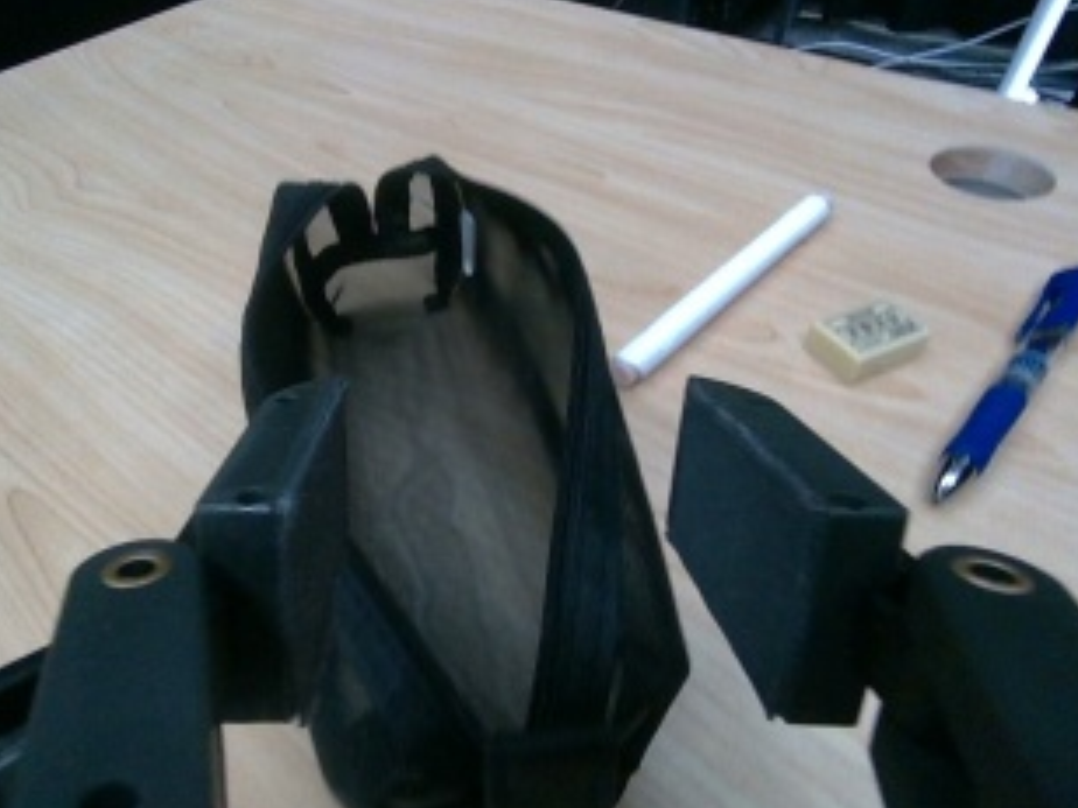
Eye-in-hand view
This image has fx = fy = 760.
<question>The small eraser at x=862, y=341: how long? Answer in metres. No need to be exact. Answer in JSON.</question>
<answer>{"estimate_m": 0.04}</answer>
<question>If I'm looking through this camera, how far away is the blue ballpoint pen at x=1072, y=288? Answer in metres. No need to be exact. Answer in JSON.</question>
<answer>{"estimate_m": 0.27}</answer>
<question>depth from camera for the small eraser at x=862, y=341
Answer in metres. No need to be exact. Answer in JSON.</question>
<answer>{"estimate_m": 0.26}</answer>
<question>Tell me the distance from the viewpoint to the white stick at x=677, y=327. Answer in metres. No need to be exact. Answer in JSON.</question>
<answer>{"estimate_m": 0.27}</answer>
